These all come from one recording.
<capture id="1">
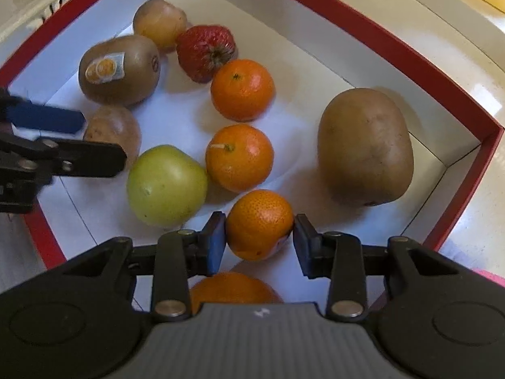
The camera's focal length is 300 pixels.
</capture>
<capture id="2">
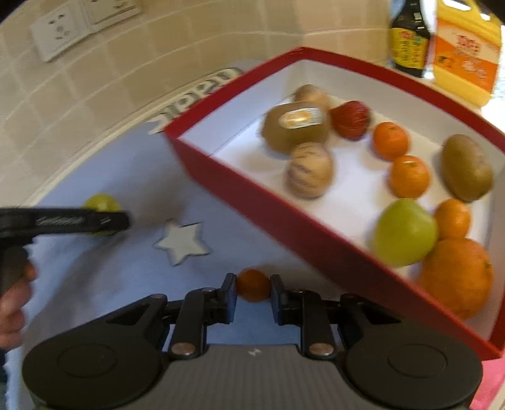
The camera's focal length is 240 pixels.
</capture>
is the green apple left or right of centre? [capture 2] Right.
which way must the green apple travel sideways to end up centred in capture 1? Right.
